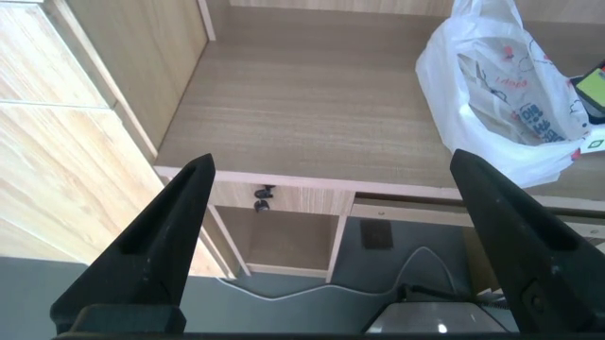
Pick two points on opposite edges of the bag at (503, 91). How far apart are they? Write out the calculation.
Real span ~ 20.7 cm
Edge pixels: (441, 136), (549, 59)
Span in the image = sqrt((549 - 441)**2 + (136 - 59)**2) = 133 px
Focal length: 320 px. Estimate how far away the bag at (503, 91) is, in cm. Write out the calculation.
Distance from the camera = focal length * real span / span in the image = 320 * 20.7 / 133 = 49.8 cm
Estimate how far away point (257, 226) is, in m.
1.032
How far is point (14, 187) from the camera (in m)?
0.582
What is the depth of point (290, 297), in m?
1.030
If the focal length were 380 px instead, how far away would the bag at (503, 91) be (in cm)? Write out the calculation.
Distance from the camera = focal length * real span / span in the image = 380 * 20.7 / 133 = 59.1 cm
